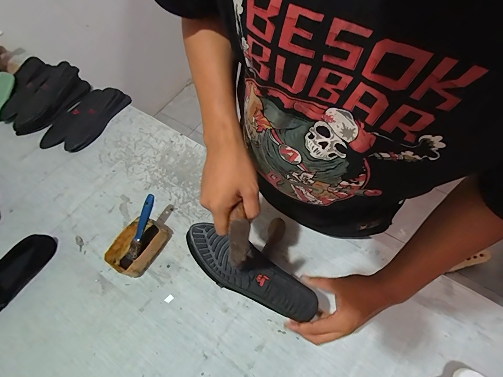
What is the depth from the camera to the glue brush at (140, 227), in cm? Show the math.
Edge pixels: (153, 194), (130, 260)
Real size parallel to the image plane ≈ 15.7 cm
Apparent size = √((153 − 130)² + (260 − 194)²) = 70 px
Focal length ≈ 270 px
Distance from the camera = focal length × real size ÷ apparent size = 270 × 15.7 ÷ 70 = 60.6 cm
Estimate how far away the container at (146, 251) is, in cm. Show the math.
Edge pixels: (156, 221), (117, 271)
Real size parallel to the image plane ≈ 14.5 cm
Apparent size = √((156 − 117)² + (271 − 221)²) = 63 px
Distance from the camera = focal length × real size ÷ apparent size = 270 × 14.5 ÷ 63 = 62.1 cm
